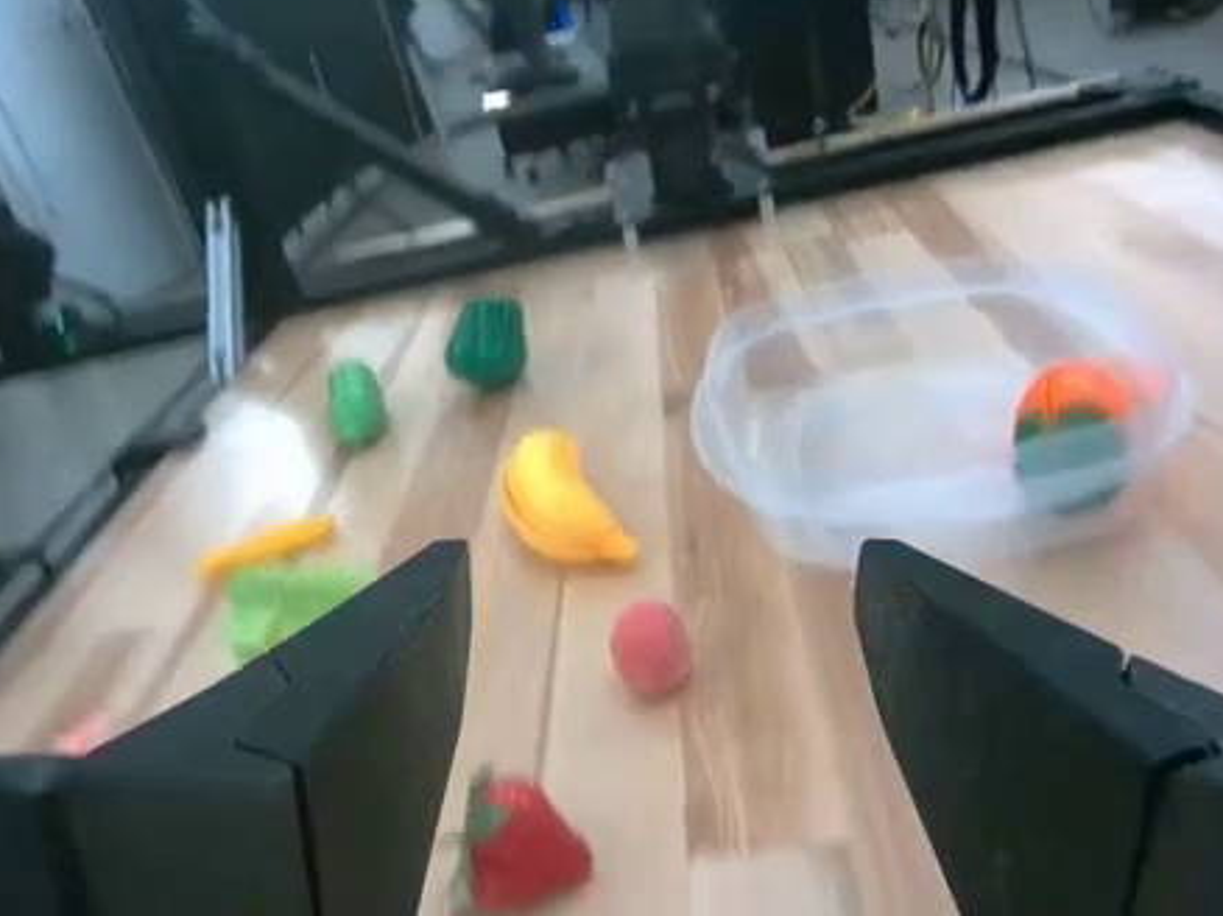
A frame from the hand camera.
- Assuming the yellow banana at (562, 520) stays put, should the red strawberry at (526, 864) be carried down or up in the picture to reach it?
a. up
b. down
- a
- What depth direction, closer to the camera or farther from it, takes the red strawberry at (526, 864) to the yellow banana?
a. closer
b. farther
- b
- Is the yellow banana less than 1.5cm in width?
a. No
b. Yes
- a
